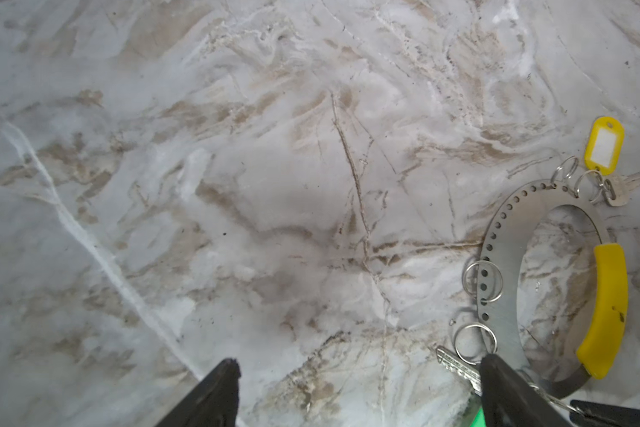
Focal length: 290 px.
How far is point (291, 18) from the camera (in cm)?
19.8
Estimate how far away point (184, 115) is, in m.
0.173
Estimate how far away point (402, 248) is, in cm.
17.8
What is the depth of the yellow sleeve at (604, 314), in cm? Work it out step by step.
Physical span: about 8.1 cm
Endpoints: (594, 378), (617, 244)
Apparent span = sqrt((617 - 594)^2 + (378 - 244)^2) = 136 px
Distance from the camera = focal length * physical span / apparent span = 290 * 8.1 / 136 = 17.3 cm
